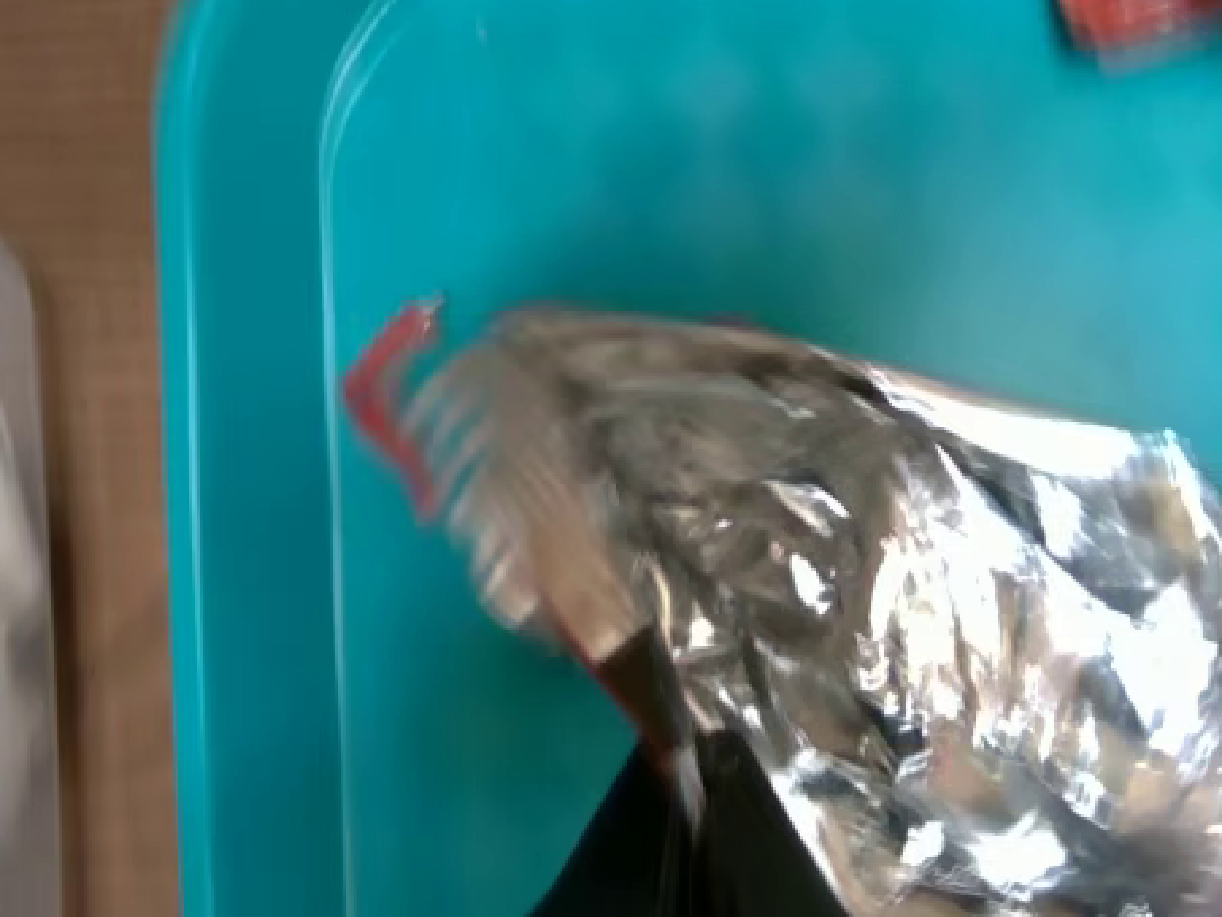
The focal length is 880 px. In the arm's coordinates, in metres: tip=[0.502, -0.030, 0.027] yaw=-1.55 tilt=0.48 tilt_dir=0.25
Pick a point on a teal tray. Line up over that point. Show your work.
Teal tray: pixel (1212, 244)
Where the gripper would land: (711, 698)
Gap right in the picture ≈ 0.064 m
Gap up in the picture ≈ 0.062 m
Picture right, in the arm's axes = (cos(yaw), sin(yaw)) = (cos(-1.55), sin(-1.55)) = (0.021, -1.000)
Picture up, in the arm's axes = (-sin(yaw), cos(yaw)) = (1.000, 0.021)
Move = gap right × picture right + gap up × picture up = 0.064 × (0.021, -1.000) + 0.062 × (1.000, 0.021) = (0.063, -0.063) m
Target = tip + move = (0.502, -0.030) + (0.063, -0.063) = (0.565, -0.093) m
Length of the move = √(0.063² + (-0.063)²) = 0.089 m
Already lined up (within 0.02 m)? 0.089 ≥ 0.02, so no
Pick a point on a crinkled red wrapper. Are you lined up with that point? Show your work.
Crinkled red wrapper: pixel (1115, 6)
Where the gripper would land: (711, 698)
Gap right in the picture ≈ 0.051 m
Gap up in the picture ≈ 0.091 m
Picture right, in the arm's axes = (cos(yaw), sin(yaw)) = (cos(-1.55), sin(-1.55)) = (0.021, -1.000)
Picture up, in the arm's axes = (-sin(yaw), cos(yaw)) = (1.000, 0.021)
Move = gap right × picture right + gap up × picture up = 0.051 × (0.021, -1.000) + 0.091 × (1.000, 0.021) = (0.092, -0.049) m
Target = tip + move = (0.502, -0.030) + (0.092, -0.049) = (0.594, -0.079) m
Length of the move = √(0.092² + (-0.049)²) = 0.104 m
Lined up (within 0.02 m)? 0.104 ≥ 0.02, so no
